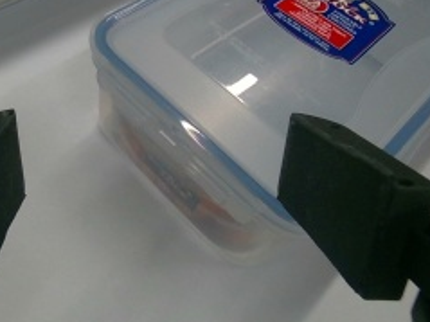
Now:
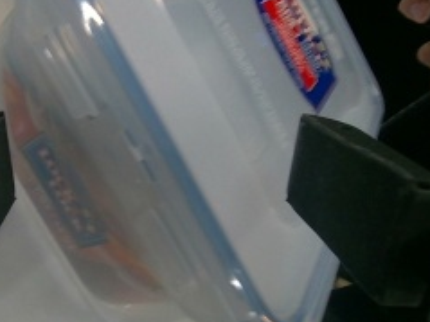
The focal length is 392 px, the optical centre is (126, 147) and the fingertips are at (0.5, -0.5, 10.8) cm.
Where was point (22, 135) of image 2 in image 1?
[139, 151]
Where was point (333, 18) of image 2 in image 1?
out of view
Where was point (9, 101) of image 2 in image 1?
[126, 134]
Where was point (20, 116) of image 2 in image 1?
[134, 140]
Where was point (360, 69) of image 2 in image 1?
out of view
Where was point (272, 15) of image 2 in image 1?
[287, 9]
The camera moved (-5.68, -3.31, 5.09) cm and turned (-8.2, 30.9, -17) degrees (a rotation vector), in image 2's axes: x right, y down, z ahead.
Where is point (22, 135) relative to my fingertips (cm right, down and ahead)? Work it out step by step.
Match in image 1: (139, 151)
Lens distortion: small
Without the rotation = (139, 151) rotated by (8.2, -30.9, 17) degrees = (-82, 60)
Disparity in x = -82 − 22 = -104 px
Pixels from centre = -82 − 126 = -208 px
Depth = (focal length × move right − pixels from centre × move ahead) / disparity = (392 × (-5.68) − (-208) × 5.09) / (-104) = (-2226.56 − (-1058.72)) / (-104) = -1167.84 / (-104) = 11.2 cm
Right of the camera = (x − centre x) × depth / focal length = (22 − 126) × 11.2 / 392 = -3.0 cm
Down from the camera = (y − centre y) × depth / focal length = (135 − 147) × 11.2 / 392 = -0.3 cm
From the fingertips = (right, down, depth) − fingertips = (-3.0, -0.3, 11.2) − (0.5, -0.5, 10.8) = (-3.5, 0.2, 0.4) cm
Would the fingertips close on that exact spot? maybe
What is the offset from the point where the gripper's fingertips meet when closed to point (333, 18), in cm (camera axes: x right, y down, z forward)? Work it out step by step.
Match in image 1: out of view, so can't triangulate
Depth ≈ 20.0 cm
Right of the camera ≈ 10.7 cm
Down from the camera ≈ -6.7 cm
From the fingertips = (right, down, depth) − fingertips = (10.7, -6.7, 20.0) − (0.5, -0.5, 10.8) = (10.2, -6.2, 9.2) cm
Would the fingertips close on that exact spot? no
